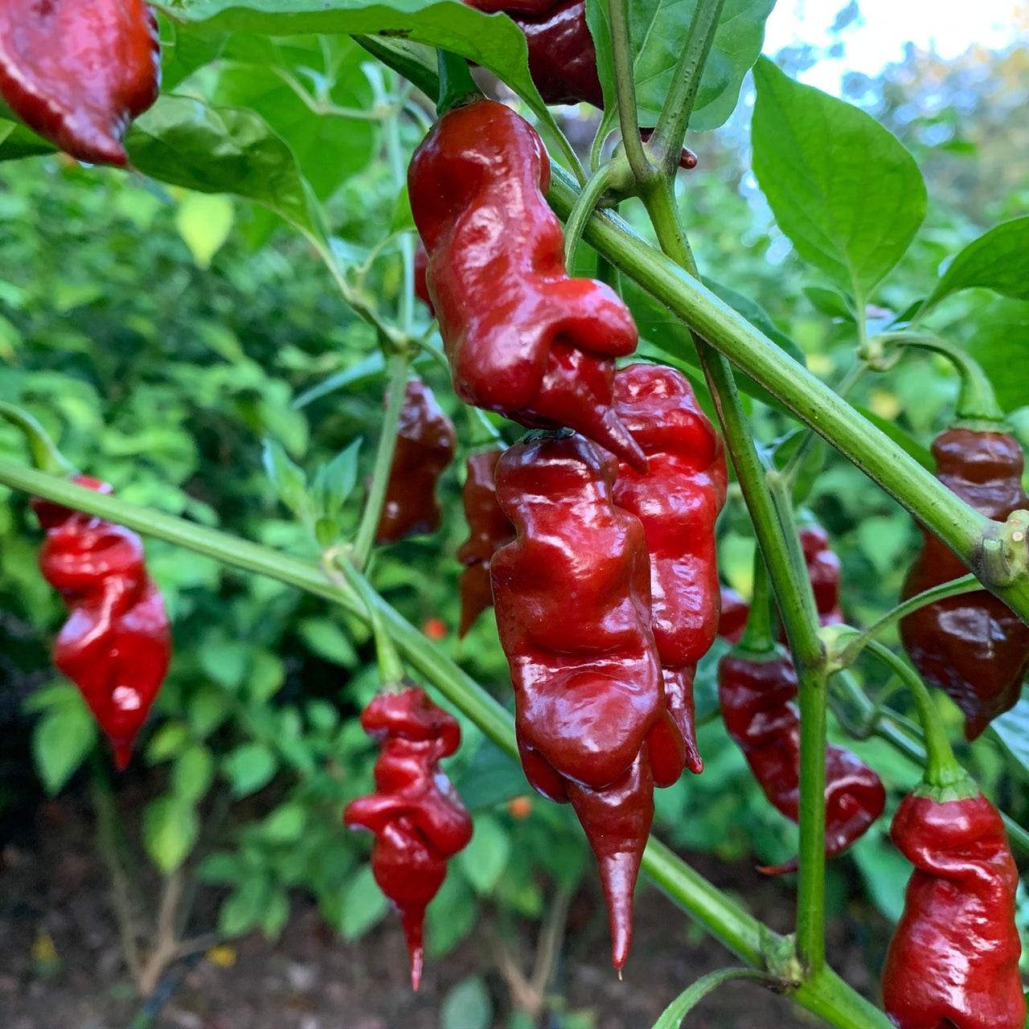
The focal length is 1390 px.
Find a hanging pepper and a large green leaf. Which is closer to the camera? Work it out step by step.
Hanging pepper: at (585, 656), depth ≈ 19.8 cm
Large green leaf: at (834, 180), depth ≈ 25.7 cm
Comparison: 19.8 < 25.7
Closer: hanging pepper
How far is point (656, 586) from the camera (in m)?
0.207
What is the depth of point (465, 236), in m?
0.191
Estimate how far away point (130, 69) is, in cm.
17.4
